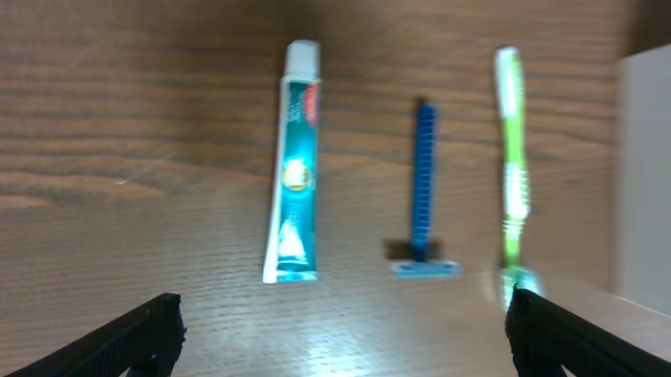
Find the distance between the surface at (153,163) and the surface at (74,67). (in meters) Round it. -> Approx. 0.07 meters
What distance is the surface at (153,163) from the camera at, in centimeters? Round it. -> Approx. 20 centimeters
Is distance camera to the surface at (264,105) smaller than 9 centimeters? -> No
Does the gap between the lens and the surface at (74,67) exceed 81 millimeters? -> Yes
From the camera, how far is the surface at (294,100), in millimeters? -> Approx. 193 millimeters
